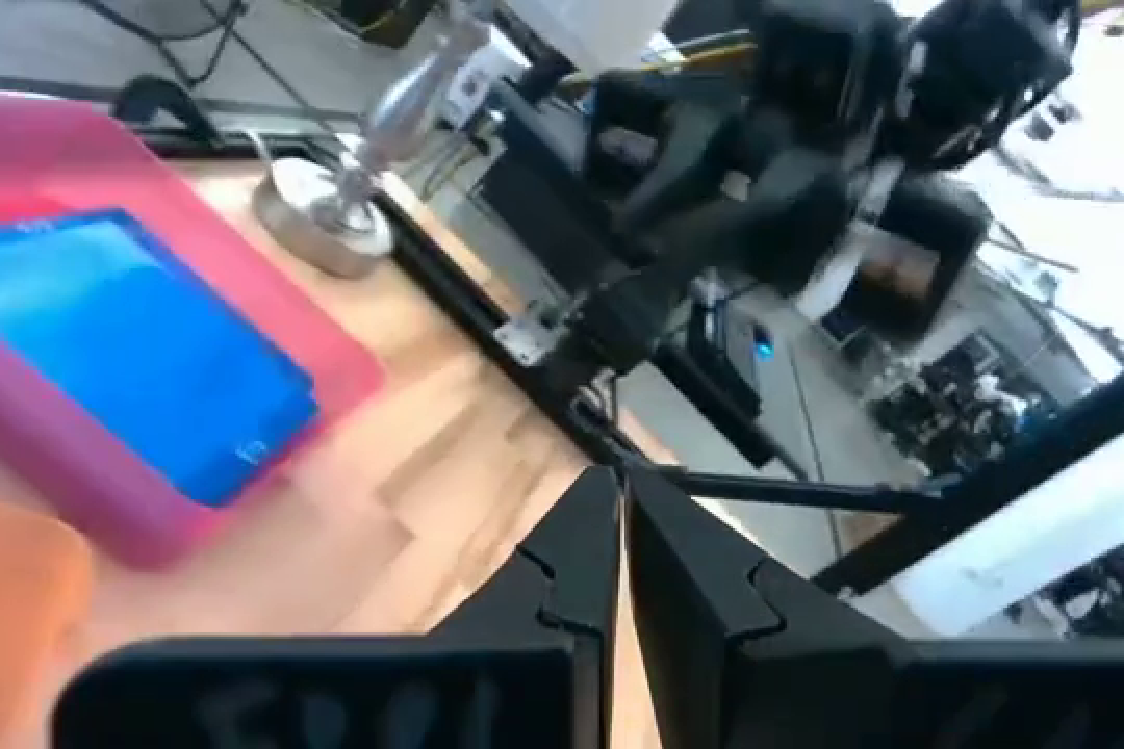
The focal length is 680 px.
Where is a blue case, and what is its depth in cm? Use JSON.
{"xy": [69, 281], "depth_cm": 37.9}
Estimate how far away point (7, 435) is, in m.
0.299
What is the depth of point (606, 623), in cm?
6.1
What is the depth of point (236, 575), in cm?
36.1
